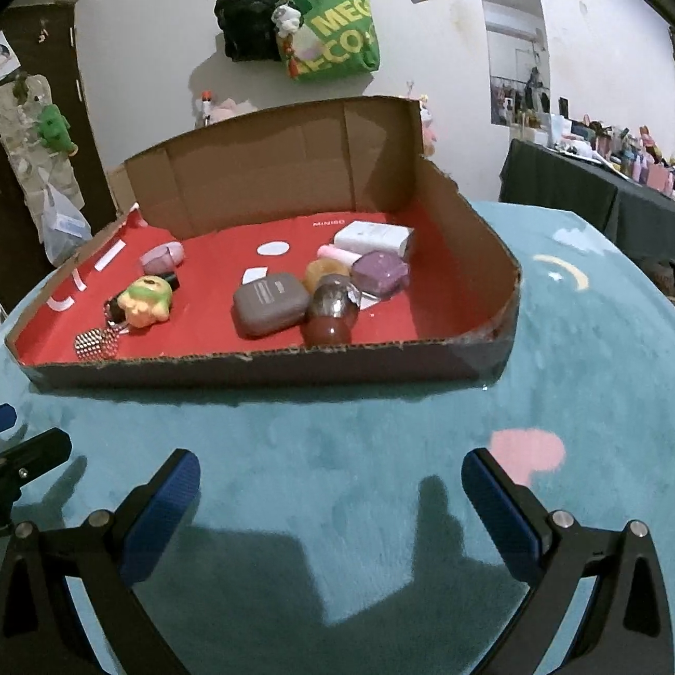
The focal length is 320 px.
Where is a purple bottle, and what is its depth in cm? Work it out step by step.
Position in the image: (379, 272)
Edge pixels: (351, 275), (408, 275)
Size in pixels = 408 - 351 = 57 px
Real size ≈ 4.1 cm
Depth = focal length · real size / size in pixels = 320 · 4.1 / 57 = 23.0 cm
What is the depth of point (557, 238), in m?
0.29
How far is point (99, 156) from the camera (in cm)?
100.3
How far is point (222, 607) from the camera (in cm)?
9.7
